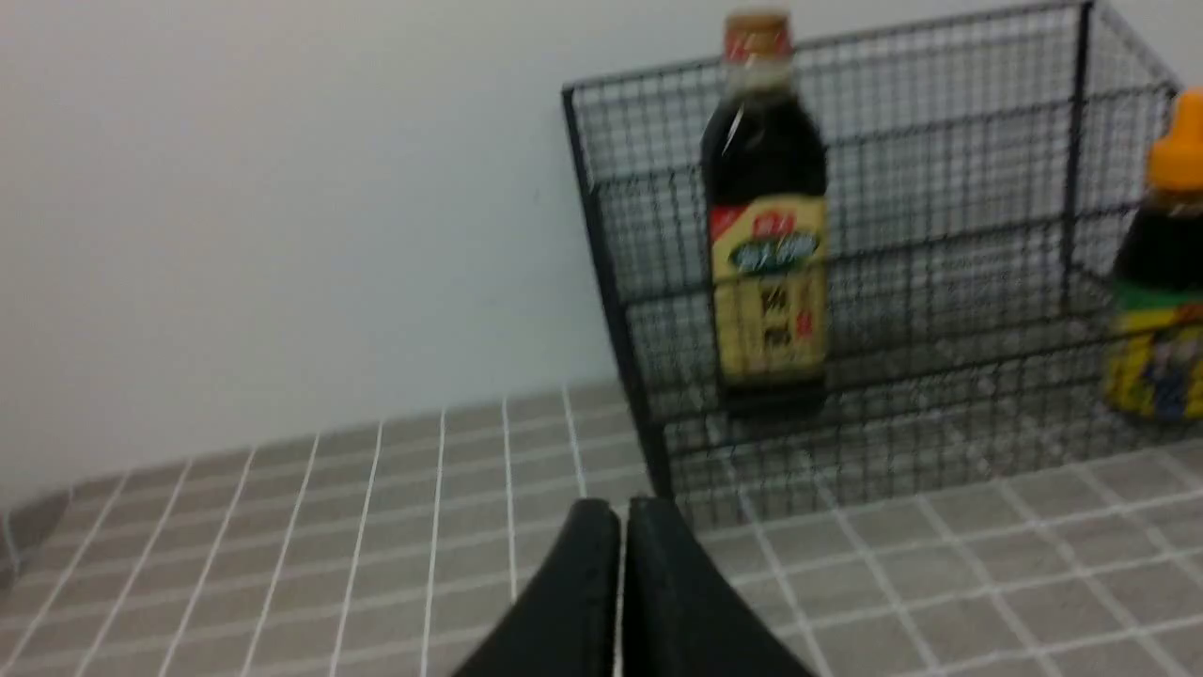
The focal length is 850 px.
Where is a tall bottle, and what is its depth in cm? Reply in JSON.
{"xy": [762, 142], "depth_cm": 44.1}
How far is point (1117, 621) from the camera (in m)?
0.39
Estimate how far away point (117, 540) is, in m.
0.58
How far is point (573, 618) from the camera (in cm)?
8.3
